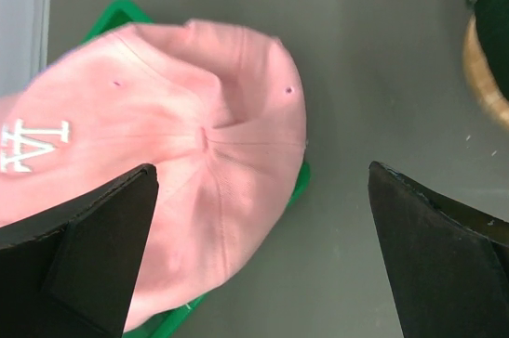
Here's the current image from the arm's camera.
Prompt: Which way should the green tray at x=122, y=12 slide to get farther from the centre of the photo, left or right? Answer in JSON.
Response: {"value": "left"}

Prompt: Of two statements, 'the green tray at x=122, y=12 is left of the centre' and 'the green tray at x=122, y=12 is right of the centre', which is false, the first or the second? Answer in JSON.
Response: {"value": "the second"}

